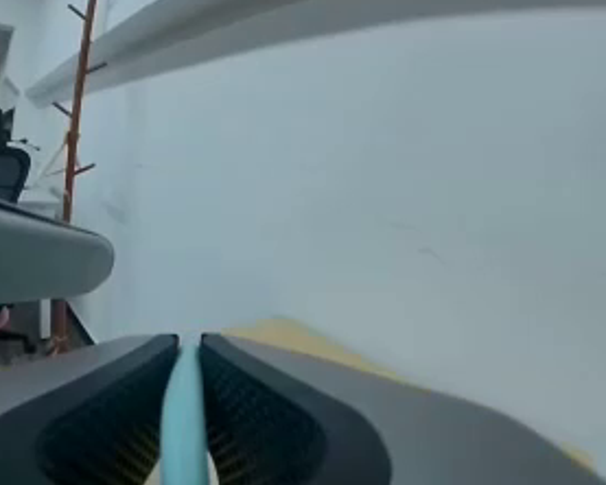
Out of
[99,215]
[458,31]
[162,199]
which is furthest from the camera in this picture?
[99,215]

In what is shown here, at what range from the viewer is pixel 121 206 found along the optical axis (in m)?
1.127

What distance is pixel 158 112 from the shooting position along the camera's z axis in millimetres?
937

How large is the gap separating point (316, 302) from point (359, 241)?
15.0 centimetres

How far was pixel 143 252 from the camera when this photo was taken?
3.408ft

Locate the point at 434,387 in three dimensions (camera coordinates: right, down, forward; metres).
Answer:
(0.217, 0.233, 0.545)

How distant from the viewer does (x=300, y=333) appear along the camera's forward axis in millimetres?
644

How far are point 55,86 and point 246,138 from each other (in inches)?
75.47

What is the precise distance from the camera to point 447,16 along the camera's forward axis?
460 mm

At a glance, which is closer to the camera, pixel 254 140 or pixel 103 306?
pixel 254 140

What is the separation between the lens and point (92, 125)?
1.285 meters

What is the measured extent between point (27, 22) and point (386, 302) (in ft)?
11.903

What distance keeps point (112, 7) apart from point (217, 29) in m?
0.493

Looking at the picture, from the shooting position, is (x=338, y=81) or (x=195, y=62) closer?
(x=338, y=81)

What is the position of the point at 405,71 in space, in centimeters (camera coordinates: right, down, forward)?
(18.3, -27.0, 51.5)

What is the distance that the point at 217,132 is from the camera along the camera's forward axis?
78.1cm

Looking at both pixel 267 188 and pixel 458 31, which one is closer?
pixel 458 31

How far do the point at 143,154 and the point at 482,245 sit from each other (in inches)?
39.38

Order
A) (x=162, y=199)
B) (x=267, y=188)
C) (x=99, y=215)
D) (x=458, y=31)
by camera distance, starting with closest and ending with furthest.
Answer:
(x=458, y=31) < (x=267, y=188) < (x=162, y=199) < (x=99, y=215)

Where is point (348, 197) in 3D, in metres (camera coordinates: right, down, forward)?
(0.083, -0.078, 0.605)

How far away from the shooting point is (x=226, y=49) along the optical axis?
2.415ft

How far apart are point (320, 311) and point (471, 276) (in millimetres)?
275

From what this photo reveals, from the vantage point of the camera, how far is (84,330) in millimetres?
1540
